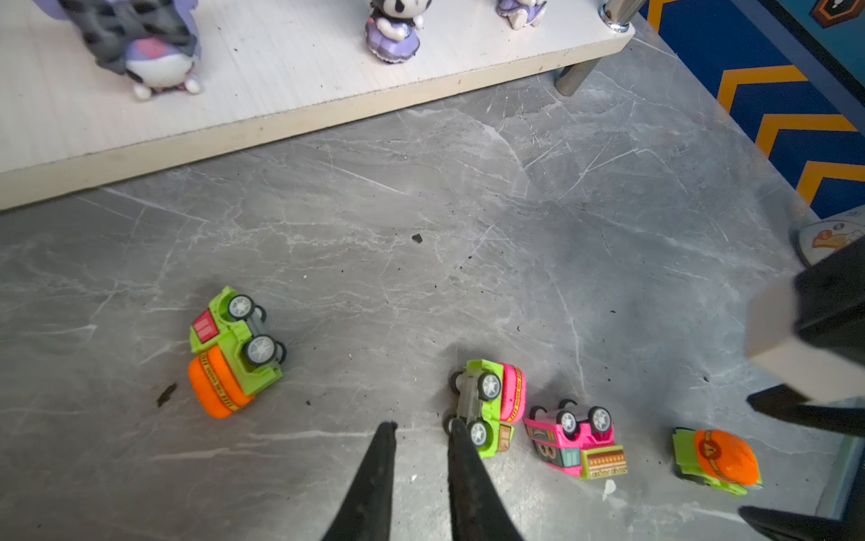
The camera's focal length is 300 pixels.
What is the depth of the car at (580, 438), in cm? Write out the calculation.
Physical size ≈ 4.7 cm
Opposite edges: (536, 449), (614, 431)
Apparent size = √((614 − 536)² + (449 − 431)²) = 80 px
Distance from the camera = focal length × physical size ÷ apparent size = 300 × 4.7 ÷ 80 = 17.6 cm
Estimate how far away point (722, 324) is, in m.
0.269
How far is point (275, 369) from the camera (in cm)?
14.9
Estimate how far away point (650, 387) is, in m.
0.226
